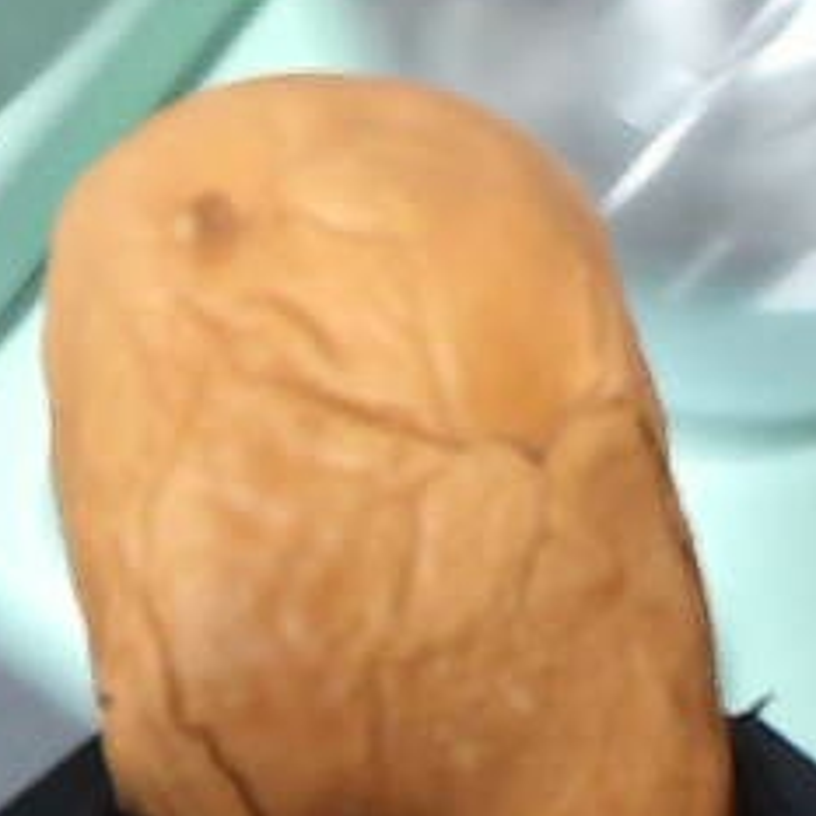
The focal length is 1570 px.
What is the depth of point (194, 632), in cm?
10.4
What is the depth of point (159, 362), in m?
0.11
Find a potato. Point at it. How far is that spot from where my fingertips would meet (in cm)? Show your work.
Where the fingertips would meet: pixel (439, 773), depth ≈ 12.3 cm
Potato: pixel (390, 649), depth ≈ 10.3 cm
Ahead = object depth − fingertip depth = 10.3 − 12.3 = -2.0 cm
Right of the fingertips ≈ -0.3 cm
Down from the fingertips ≈ -1.3 cm
Total distance = √(ahead² + right² + down²) = √((-2.0)² + (-0.3)² + (-1.3)²) = 2.4 cm
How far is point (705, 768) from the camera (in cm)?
11.0
